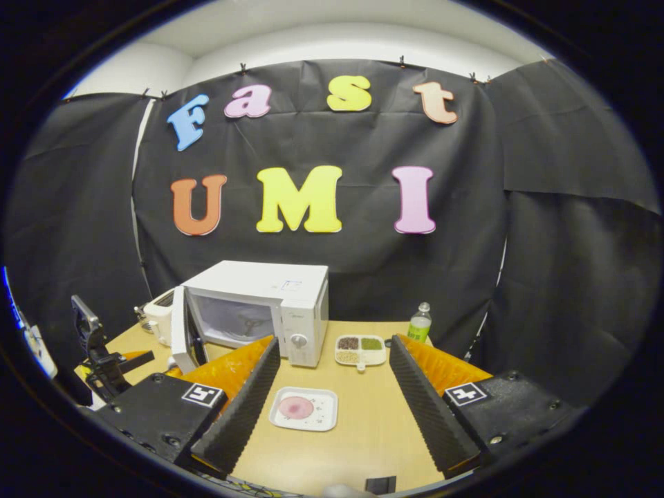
estimated depth of pixel [321, 338] ... 24 in
estimated depth of the food plate seen at [304, 409] ... 15 in
estimated depth of pixel [384, 292] ... 37 in
estimated depth of pixel [439, 199] ... 33 in
estimated depth of pixel [214, 281] ... 24 in
estimated depth of pixel [281, 292] ... 22 in
